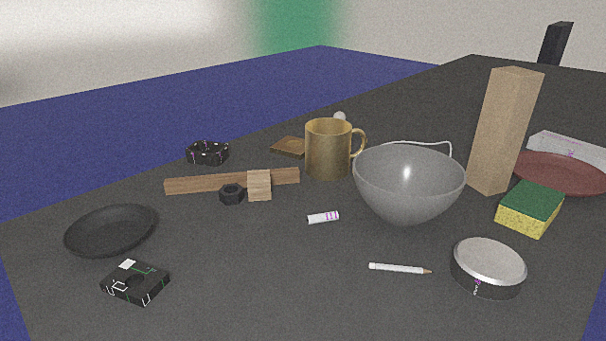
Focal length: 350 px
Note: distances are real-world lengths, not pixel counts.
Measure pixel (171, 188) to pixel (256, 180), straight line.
roughly 0.158 meters
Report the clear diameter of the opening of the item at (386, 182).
roughly 0.162 meters
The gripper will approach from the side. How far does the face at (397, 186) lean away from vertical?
roughly 39 degrees
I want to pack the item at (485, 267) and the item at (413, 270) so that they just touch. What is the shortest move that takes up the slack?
roughly 0.021 meters
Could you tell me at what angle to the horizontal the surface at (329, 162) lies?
roughly 90 degrees
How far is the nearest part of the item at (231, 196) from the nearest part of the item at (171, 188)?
roughly 0.013 meters
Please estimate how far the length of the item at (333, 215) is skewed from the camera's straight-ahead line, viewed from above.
roughly 76 degrees
